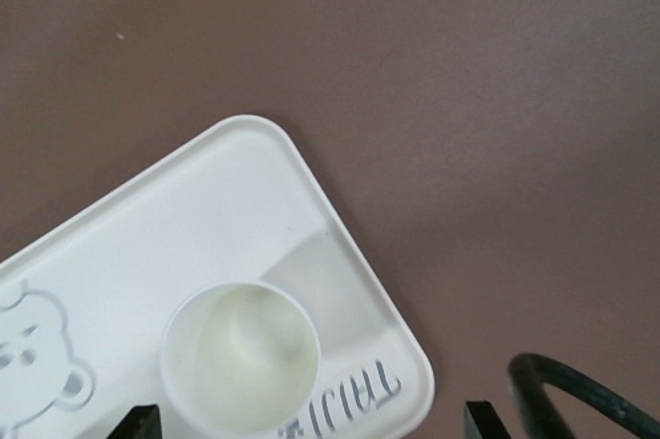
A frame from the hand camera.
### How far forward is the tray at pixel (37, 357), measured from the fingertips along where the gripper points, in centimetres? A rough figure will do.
Roughly 16 centimeters.

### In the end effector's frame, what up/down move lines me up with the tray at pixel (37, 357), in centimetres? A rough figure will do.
Go 5 centimeters down.

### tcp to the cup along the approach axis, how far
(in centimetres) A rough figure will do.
About 16 centimeters, forward only.

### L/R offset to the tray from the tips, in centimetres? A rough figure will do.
Approximately 19 centimeters to the left.

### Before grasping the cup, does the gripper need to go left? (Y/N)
Y

